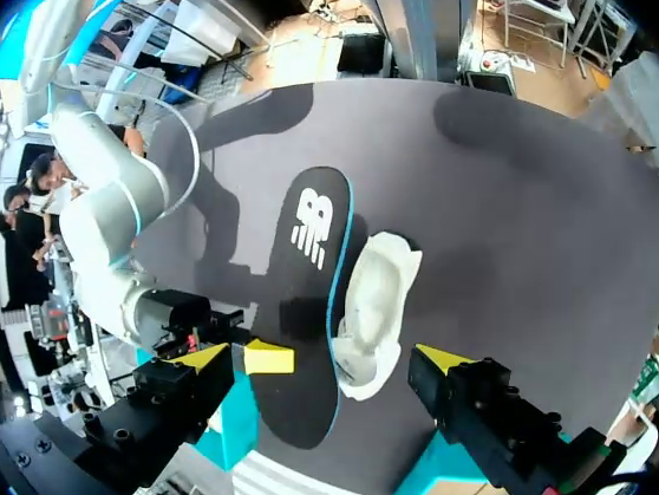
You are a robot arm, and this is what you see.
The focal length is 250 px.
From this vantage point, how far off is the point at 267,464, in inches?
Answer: 20.1
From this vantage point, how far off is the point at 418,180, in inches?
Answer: 15.3
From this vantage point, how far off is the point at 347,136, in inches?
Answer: 16.9
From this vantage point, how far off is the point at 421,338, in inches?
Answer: 15.2
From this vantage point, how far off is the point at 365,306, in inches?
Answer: 13.6
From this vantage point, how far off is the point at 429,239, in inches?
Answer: 15.1
